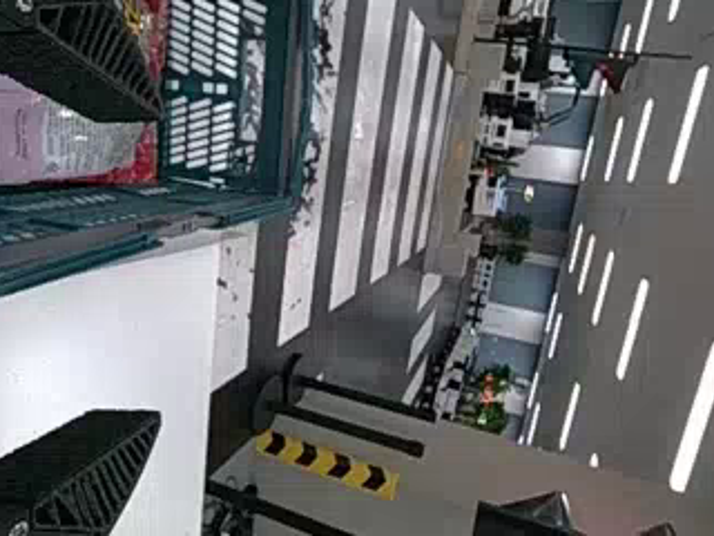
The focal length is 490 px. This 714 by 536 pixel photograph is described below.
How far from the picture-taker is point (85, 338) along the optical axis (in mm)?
444

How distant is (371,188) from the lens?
145.12 inches

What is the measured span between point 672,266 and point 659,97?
3.293 metres

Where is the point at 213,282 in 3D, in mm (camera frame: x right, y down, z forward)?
(-185, 19, 619)

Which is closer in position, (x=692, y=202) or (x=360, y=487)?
(x=360, y=487)

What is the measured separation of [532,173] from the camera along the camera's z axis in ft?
47.322

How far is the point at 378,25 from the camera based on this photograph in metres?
3.106

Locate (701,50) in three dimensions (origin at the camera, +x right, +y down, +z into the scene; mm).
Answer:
(3905, -2470, 5507)

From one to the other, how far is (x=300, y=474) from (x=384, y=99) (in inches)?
101.97

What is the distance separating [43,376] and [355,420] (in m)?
2.860

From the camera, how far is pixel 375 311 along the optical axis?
4.645m

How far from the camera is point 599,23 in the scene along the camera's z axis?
12316 millimetres

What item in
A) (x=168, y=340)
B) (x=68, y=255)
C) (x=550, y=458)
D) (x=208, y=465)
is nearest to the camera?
(x=68, y=255)

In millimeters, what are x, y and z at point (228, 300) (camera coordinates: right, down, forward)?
(-561, 142, 2106)

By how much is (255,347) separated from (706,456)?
10.733 feet

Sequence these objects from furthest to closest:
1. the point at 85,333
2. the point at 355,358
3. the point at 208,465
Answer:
the point at 355,358 > the point at 208,465 > the point at 85,333

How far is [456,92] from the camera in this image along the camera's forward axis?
20.549 ft

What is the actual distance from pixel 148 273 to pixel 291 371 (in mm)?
2462

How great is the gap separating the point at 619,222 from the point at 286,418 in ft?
23.234

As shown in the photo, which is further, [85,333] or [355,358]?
[355,358]

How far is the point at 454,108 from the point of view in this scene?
6322 mm

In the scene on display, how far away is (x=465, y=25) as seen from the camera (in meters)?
5.820

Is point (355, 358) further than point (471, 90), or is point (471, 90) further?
point (471, 90)
